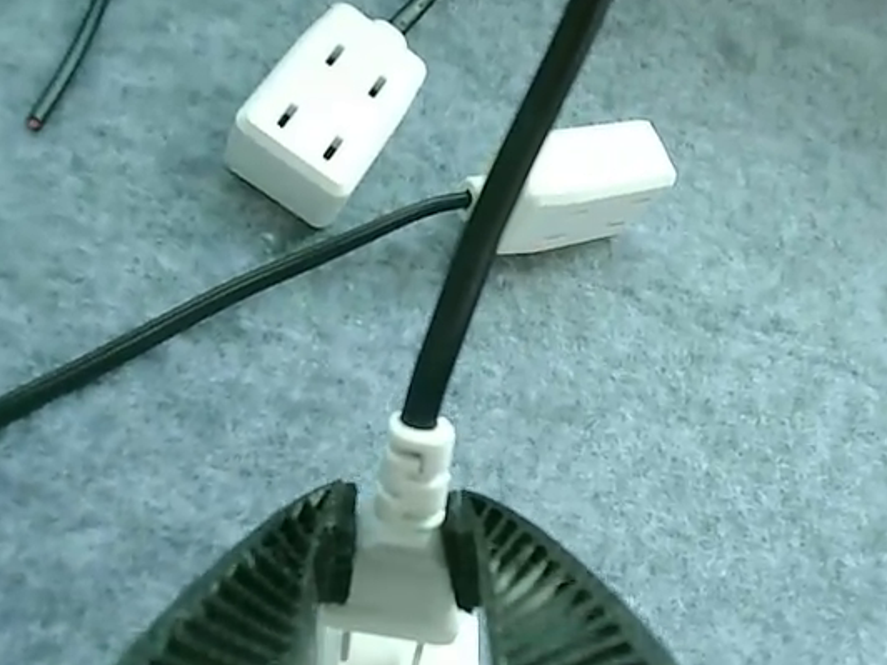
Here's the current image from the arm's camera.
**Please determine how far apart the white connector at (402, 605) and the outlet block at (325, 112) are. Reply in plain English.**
Best guess: 0.107m.

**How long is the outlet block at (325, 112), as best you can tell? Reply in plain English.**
Maybe 0.050m.

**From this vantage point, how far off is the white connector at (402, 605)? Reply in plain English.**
It's 0.117m away.

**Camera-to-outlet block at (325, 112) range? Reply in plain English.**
Depth: 0.167m.

